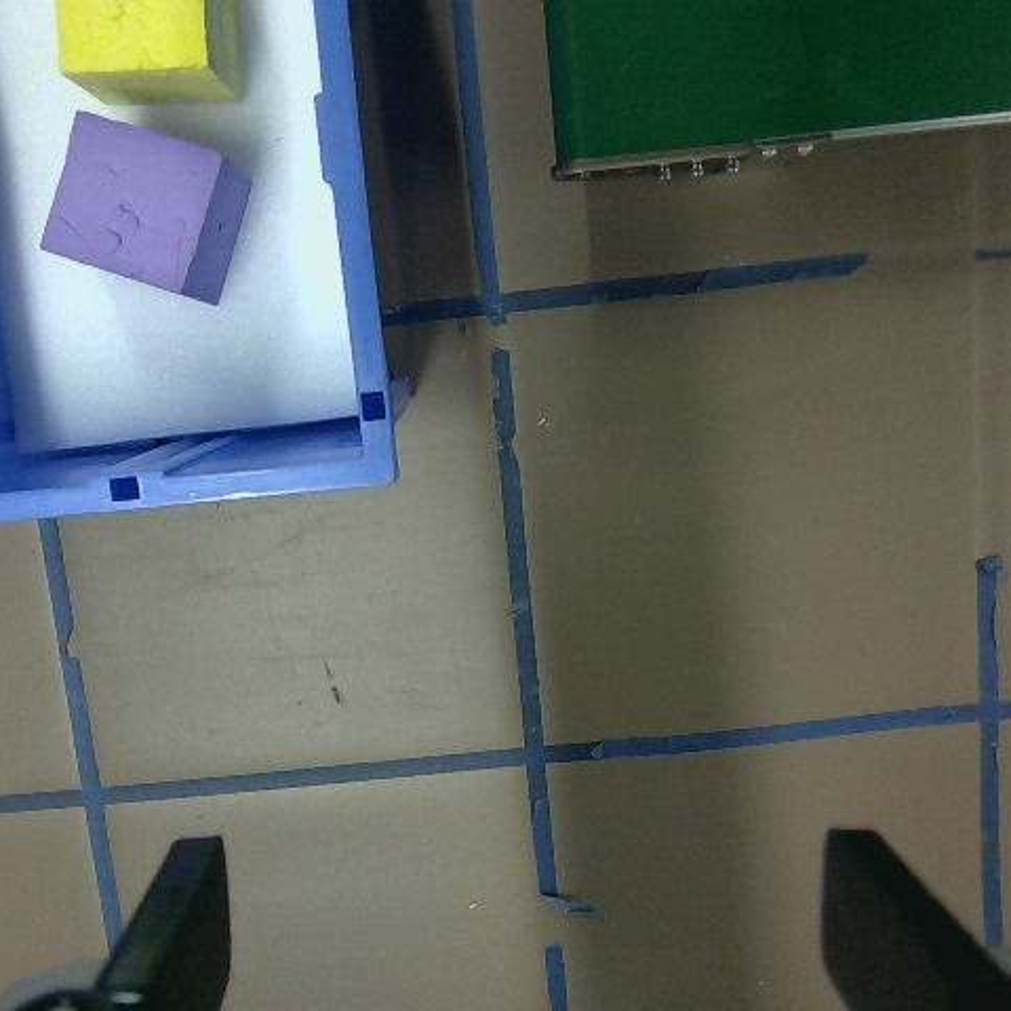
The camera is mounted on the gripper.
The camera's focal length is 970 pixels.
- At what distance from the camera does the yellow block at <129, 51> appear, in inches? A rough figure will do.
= 15
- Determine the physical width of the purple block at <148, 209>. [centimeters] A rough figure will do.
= 7
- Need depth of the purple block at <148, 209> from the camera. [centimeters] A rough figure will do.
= 39
